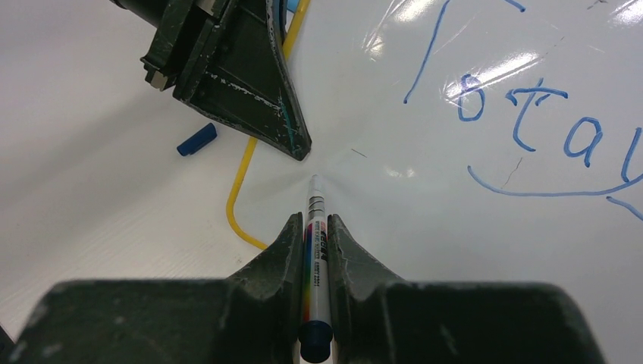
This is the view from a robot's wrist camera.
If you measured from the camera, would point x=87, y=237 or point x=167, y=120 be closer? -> point x=87, y=237
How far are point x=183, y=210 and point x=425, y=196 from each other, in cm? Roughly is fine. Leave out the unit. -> 21
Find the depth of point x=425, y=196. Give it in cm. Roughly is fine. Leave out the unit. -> 22
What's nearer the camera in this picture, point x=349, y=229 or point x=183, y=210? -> point x=349, y=229
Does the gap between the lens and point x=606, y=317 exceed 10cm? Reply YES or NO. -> YES.
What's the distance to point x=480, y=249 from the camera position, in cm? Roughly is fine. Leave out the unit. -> 23
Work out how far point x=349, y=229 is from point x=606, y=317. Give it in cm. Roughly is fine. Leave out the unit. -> 18
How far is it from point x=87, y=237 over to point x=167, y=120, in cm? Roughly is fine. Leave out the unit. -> 13
